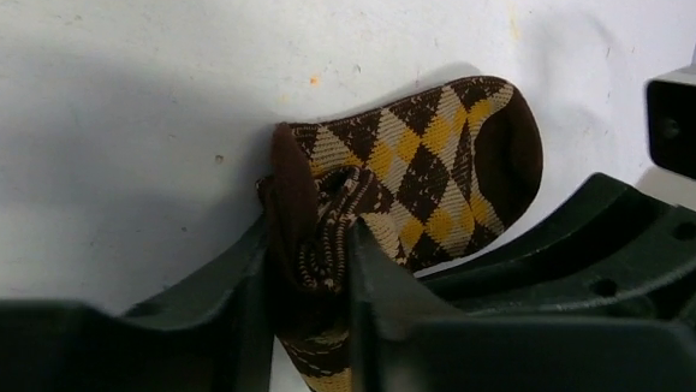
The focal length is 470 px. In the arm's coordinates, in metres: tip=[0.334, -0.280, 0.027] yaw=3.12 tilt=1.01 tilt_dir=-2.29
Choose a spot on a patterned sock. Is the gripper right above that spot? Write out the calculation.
Patterned sock: at (438, 167)
Spot straight below the gripper: (314, 223)
Gap right in the picture: about 0.071 m
Gap up in the picture: about 0.010 m
Picture right, in the arm's axes = (cos(yaw), sin(yaw)) = (cos(3.12), sin(3.12)) = (-1.000, 0.022)
Picture up, in the arm's axes = (-sin(yaw), cos(yaw)) = (-0.022, -1.000)
Move = gap right * picture right + gap up * picture up = 0.071 * (-1.000, 0.022) + 0.010 * (-0.022, -1.000) = (-0.071, -0.008) m
Target = tip + move = (0.334, -0.280) + (-0.071, -0.008) = (0.263, -0.288) m
Distance to move = sqrt((-0.071)^2 + (-0.008)^2) = 0.071 m
Lined up (within 0.02 m)? 0.071 >= 0.02, so no
